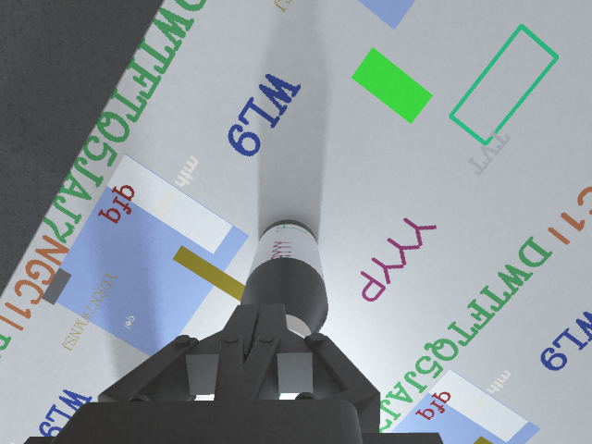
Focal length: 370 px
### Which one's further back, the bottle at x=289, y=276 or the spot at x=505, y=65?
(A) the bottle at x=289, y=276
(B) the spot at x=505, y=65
B

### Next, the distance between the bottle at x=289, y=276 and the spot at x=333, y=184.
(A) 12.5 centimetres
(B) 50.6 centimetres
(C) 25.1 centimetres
A

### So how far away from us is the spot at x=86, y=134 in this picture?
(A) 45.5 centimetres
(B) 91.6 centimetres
B

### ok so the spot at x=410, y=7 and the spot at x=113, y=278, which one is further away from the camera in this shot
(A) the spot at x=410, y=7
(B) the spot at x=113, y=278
B

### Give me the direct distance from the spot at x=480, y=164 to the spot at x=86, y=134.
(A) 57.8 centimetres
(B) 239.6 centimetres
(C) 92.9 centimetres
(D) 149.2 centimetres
C

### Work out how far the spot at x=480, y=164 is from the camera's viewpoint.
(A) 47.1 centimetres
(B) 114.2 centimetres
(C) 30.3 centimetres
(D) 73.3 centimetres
C

